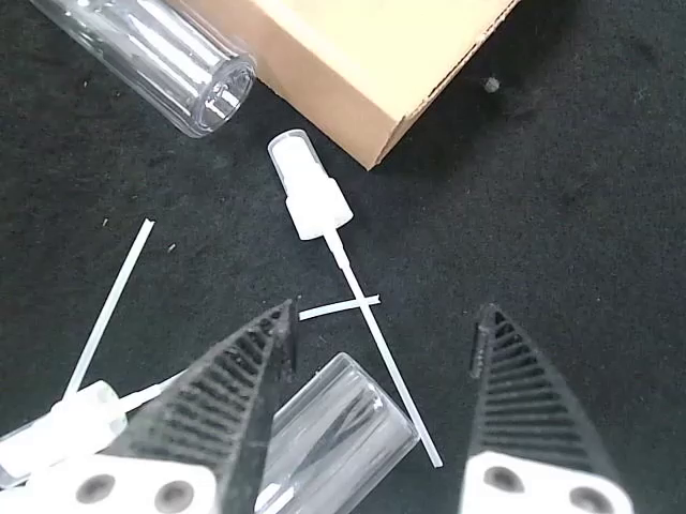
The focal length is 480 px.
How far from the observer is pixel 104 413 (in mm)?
172

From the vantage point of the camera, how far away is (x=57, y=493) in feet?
0.236

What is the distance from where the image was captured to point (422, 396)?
0.196 m

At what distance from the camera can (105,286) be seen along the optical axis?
186mm

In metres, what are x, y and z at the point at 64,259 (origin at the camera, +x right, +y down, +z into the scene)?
(-0.109, 0.001, 0.185)

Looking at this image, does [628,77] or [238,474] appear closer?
[238,474]

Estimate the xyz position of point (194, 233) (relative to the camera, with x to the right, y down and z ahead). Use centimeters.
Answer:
(-6.2, -0.9, 19.3)

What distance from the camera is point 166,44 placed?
161 mm

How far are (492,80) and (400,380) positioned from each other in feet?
0.452

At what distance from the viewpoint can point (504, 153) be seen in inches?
8.46

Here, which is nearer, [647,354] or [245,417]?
[245,417]

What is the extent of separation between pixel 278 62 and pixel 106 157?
80 mm

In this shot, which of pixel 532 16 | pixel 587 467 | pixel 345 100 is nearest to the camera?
pixel 587 467

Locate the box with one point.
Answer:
[364,64]

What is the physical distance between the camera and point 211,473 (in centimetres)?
8.0

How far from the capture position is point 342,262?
0.194 metres

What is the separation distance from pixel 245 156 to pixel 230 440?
0.135 meters

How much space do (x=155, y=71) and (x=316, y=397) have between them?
0.131 meters
